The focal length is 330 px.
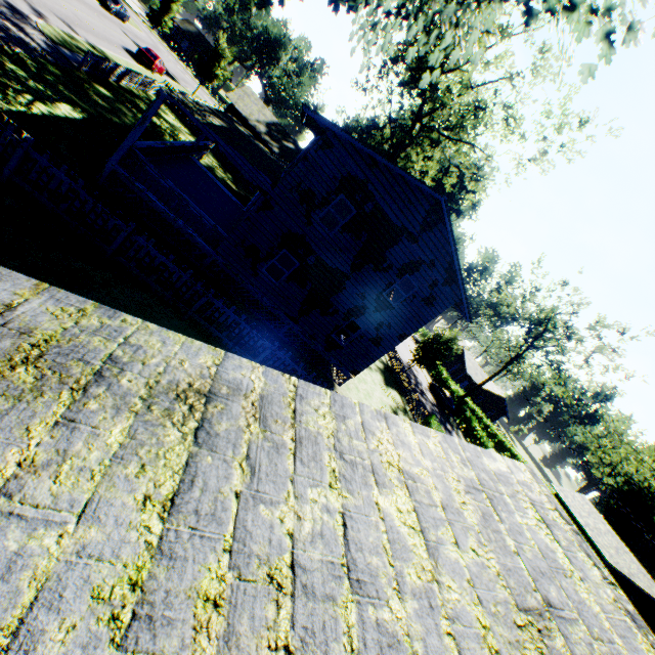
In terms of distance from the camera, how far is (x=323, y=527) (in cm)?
211

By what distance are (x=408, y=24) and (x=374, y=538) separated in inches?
644

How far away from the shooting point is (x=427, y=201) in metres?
14.6

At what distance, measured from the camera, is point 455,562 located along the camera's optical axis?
241 cm

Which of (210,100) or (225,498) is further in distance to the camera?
(210,100)

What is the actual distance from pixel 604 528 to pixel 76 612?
186 ft

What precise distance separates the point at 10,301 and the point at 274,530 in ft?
7.89

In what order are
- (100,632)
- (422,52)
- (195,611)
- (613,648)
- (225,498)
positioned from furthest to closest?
(422,52)
(613,648)
(225,498)
(195,611)
(100,632)

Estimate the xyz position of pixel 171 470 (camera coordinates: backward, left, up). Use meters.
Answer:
(-1.92, 0.91, -0.84)

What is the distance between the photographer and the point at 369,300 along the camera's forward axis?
1677cm

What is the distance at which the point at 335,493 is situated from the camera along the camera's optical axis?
2367 millimetres

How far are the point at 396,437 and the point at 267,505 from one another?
65.5 inches

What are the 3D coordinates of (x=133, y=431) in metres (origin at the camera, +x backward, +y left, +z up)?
(-1.99, 1.18, -0.63)

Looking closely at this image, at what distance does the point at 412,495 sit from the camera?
2750 millimetres

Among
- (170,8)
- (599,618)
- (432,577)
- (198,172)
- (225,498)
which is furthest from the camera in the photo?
(170,8)

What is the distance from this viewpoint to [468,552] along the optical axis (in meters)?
2.55

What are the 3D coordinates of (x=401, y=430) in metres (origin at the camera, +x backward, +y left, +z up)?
(-3.46, -0.79, -1.09)

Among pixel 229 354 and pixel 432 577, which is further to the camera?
pixel 229 354

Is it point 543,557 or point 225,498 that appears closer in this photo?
point 225,498

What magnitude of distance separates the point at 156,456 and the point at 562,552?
3.75m

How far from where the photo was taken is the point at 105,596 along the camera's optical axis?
1362 millimetres

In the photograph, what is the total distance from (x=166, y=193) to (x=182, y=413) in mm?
15919

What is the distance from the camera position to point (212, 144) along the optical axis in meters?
25.7
